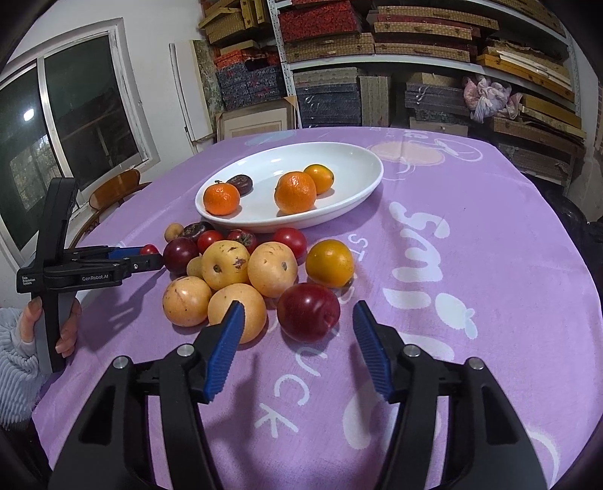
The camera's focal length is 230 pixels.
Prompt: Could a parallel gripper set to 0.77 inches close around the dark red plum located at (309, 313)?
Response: No.

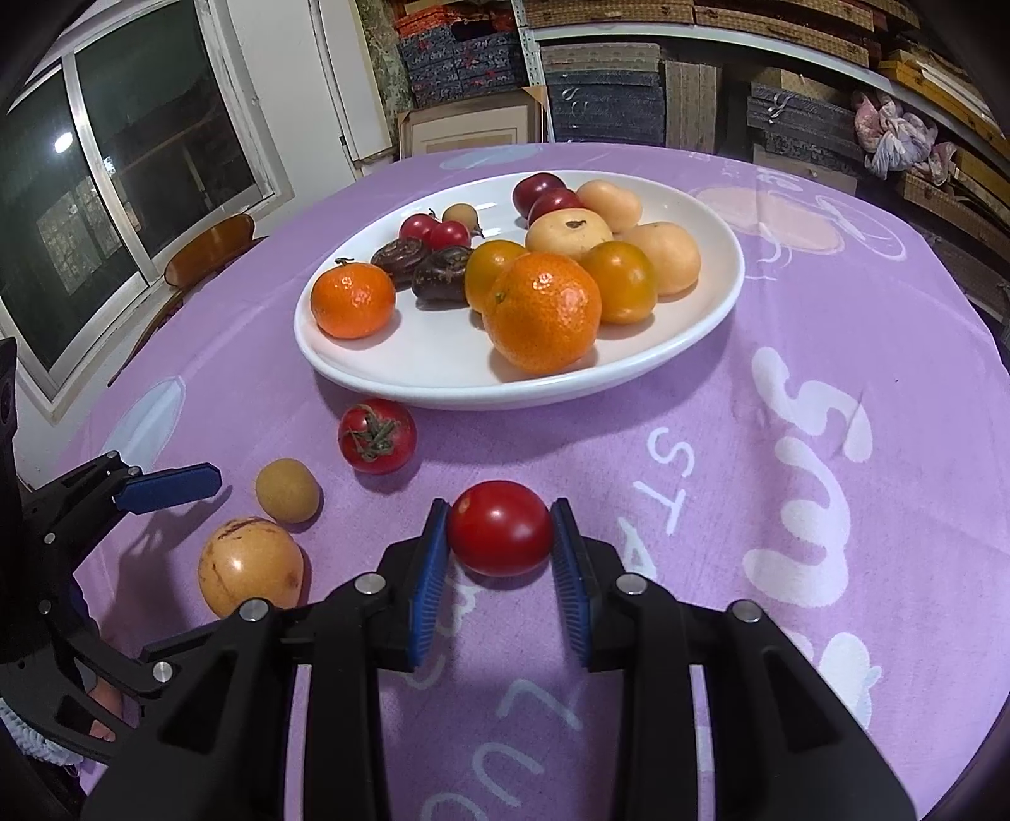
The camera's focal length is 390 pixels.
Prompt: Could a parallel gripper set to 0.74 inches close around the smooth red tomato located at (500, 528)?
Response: No.

